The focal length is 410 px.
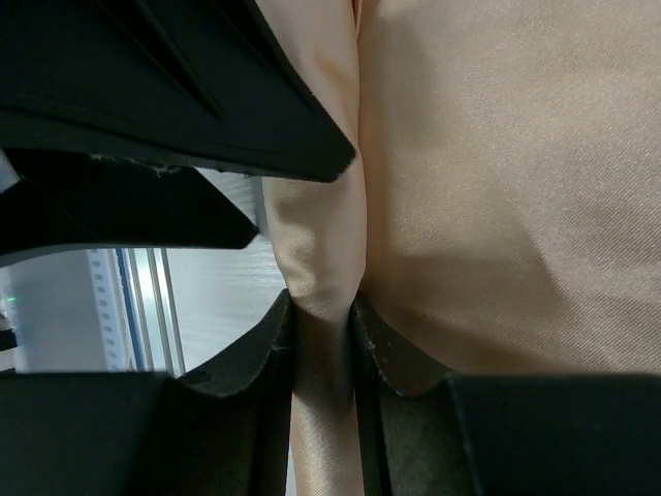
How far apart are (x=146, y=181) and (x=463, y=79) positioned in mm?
125

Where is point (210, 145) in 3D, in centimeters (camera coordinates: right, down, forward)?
(-2.4, -2.1, 8.3)

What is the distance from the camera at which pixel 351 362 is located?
13.5 cm

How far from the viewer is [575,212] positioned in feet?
0.329

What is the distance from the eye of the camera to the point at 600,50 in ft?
0.302

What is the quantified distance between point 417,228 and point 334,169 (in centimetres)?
4.1

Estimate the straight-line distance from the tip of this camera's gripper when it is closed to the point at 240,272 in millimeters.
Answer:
67

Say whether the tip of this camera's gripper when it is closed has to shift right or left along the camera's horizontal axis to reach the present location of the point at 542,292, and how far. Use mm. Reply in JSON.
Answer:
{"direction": "right", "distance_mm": 60}

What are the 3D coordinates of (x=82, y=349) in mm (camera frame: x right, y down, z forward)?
(-240, 98, 389)

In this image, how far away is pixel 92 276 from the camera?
33.6cm

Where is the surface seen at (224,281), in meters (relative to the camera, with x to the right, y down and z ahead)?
(-0.054, 0.017, 0.211)

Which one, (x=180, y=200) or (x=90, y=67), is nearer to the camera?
(x=90, y=67)

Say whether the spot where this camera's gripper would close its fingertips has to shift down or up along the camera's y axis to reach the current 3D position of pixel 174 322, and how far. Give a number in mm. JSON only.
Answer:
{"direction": "down", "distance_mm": 26}

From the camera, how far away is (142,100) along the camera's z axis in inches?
2.99

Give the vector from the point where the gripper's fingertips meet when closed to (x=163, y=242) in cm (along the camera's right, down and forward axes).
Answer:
(-6.4, -2.3, 1.2)

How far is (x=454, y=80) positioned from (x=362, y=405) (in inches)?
3.82

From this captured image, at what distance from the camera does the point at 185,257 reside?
0.769ft

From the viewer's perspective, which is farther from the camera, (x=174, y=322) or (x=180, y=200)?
(x=174, y=322)

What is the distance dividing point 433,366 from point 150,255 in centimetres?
22.5

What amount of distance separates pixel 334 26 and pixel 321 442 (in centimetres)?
13.5

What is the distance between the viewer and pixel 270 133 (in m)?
0.092

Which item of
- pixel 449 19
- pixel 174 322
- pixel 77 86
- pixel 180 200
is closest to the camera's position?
pixel 77 86

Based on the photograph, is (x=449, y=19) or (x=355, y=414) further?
(x=355, y=414)

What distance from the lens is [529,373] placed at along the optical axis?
117mm

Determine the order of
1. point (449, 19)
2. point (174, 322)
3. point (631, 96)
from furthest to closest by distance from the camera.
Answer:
point (174, 322) > point (449, 19) > point (631, 96)

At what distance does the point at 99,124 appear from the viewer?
0.231 feet

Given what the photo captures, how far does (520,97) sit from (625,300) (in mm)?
57
